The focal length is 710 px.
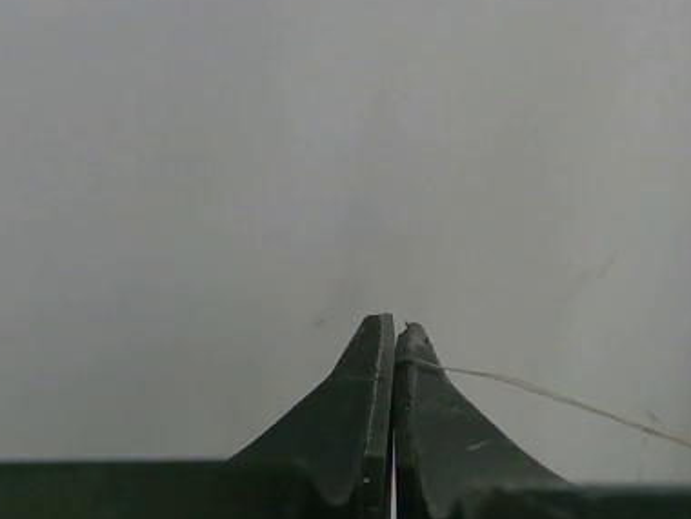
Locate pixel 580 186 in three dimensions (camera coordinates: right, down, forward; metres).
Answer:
(0.136, -0.042, 0.401)

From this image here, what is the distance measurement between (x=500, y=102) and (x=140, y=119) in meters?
0.19

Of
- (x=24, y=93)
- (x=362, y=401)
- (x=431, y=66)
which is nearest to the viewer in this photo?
(x=362, y=401)

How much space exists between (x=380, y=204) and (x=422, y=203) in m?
0.02

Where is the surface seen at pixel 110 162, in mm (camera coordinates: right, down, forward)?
(-118, -48, 362)

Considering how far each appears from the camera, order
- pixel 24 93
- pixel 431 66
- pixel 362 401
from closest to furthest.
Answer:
pixel 362 401
pixel 24 93
pixel 431 66

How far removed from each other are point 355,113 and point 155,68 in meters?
0.10

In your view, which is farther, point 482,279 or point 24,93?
point 482,279

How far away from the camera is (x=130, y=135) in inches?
14.31

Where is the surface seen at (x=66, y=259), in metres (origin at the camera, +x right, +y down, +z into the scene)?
(-0.138, 0.000, 0.359)

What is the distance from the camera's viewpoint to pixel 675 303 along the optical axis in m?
0.41

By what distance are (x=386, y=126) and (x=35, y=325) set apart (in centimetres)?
20.5

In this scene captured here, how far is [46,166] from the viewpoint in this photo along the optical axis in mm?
358

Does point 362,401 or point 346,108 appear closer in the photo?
point 362,401

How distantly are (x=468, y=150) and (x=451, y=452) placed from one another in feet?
1.07

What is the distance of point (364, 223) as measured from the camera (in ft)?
1.25

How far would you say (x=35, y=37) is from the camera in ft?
1.18

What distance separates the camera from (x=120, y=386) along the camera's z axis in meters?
0.36

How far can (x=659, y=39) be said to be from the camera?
407 millimetres

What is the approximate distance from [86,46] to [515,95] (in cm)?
22.9

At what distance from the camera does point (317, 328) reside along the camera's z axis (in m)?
0.38

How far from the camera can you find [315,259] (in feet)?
1.24

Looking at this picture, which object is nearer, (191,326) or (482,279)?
(191,326)
